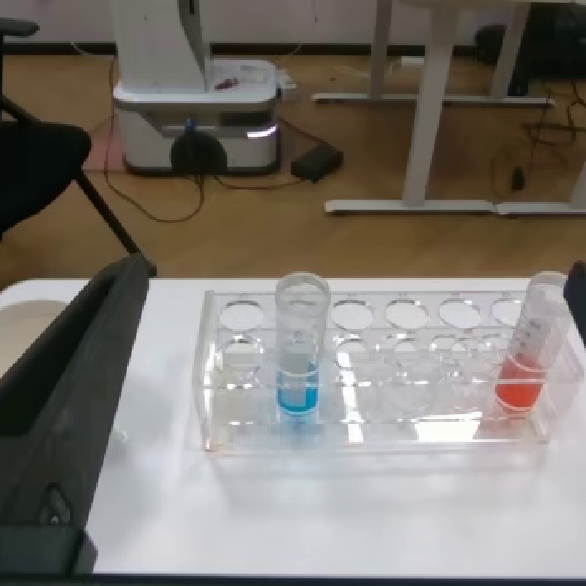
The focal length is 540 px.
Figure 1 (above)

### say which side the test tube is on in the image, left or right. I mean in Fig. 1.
right

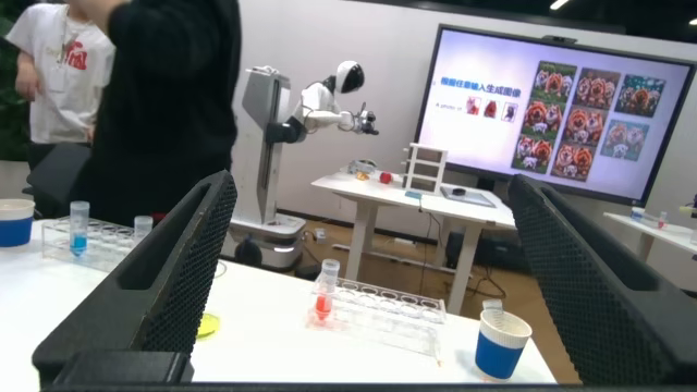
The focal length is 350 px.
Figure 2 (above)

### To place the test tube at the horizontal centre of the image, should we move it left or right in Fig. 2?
right

